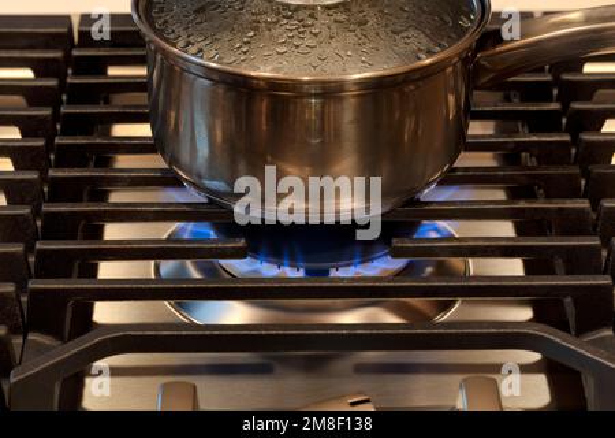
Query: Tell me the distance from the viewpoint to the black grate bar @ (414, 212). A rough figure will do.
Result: It's about 32 inches away.
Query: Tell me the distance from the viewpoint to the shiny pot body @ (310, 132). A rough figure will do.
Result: It's about 28 inches away.
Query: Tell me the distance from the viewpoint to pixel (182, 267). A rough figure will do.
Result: It's about 33 inches away.
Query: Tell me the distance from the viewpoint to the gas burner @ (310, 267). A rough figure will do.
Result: It's about 32 inches away.
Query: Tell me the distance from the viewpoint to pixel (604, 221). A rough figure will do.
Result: It's about 32 inches away.
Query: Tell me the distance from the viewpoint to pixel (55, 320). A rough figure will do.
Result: It's about 30 inches away.
